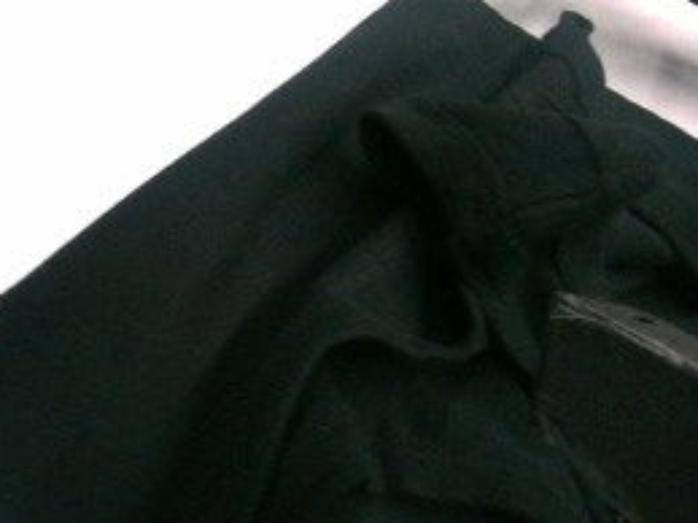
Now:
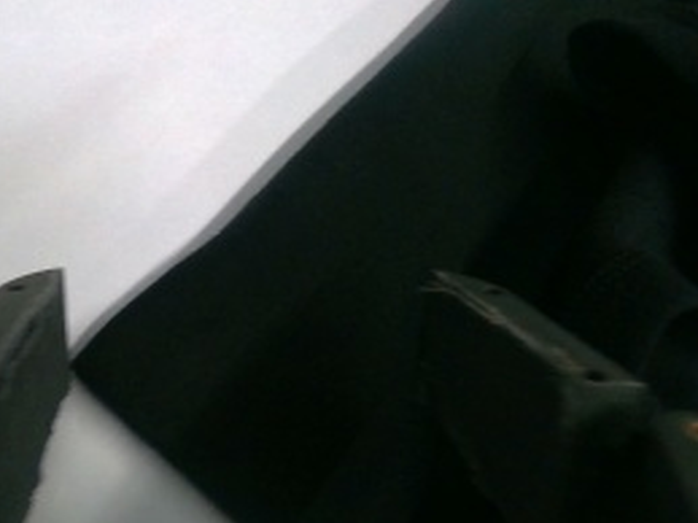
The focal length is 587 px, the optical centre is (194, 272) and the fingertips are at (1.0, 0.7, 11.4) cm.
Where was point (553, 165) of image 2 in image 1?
[348, 230]
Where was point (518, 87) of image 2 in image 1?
[324, 165]
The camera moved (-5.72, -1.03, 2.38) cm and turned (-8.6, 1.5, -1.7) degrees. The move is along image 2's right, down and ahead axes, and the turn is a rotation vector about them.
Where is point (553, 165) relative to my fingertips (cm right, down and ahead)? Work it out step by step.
In image 1: (348, 230)
Lens distortion: small
Corrected for the turn = (348, 230) rotated by (8.6, -1.5, 1.7) degrees = (337, 145)
Disparity in x = 337 - 553 = -216 px
Pixels from centre = 337 - 194 = 143 px
Depth = (focal length * move right - pixels from centre * move ahead) / disparity = (587 * (-5.72) - 143 * 2.38) / (-216) = (-3357.64 - 340.34) / (-216) = -3697.98 / (-216) = 17.1 cm
Right of the camera = (x - centre x) * depth / focal length = (553 - 194) * 17.1 / 587 = 10.5 cm
Down from the camera = (y - centre y) * depth / focal length = (165 - 272) * 17.1 / 587 = -3.1 cm
Offset = (right, down, depth) - fingertips = (10.5, -3.1, 17.1) - (1.0, 0.7, 11.4) = (9.5, -3.8, 5.7) cm
Is that point where the fingertips would close? no
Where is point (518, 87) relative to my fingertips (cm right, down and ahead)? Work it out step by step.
In image 1: (324, 165)
Lens distortion: small
Corrected for the turn = (324, 165) rotated by (8.6, -1.5, 1.7) degrees = (317, 75)
Disparity in x = 317 - 518 = -201 px
Pixels from centre = 317 - 194 = 123 px
Depth = (focal length * move right - pixels from centre * move ahead) / disparity = (587 * (-5.72) - 123 * 2.38) / (-201) = (-3357.64 - 292.74) / (-201) = -3650.38 / (-201) = 18.2 cm
Right of the camera ≈ 10.2 cm
Down from the camera ≈ -5.8 cm
Offset = (right, down, depth) - fingertips = (10.2, -5.8, 18.2) - (1.0, 0.7, 11.4) = (9.2, -6.5, 6.8) cm
Is that point where the fingertips would close? no
